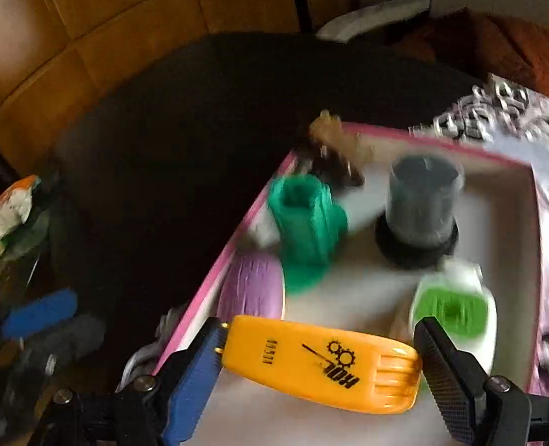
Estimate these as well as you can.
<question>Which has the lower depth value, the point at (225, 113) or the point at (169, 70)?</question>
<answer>The point at (225, 113) is the nearer one.</answer>
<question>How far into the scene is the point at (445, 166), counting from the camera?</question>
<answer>That's 142 millimetres.</answer>
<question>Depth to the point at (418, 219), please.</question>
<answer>Maybe 156 millimetres.</answer>
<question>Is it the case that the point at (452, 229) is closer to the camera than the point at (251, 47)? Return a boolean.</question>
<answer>True</answer>
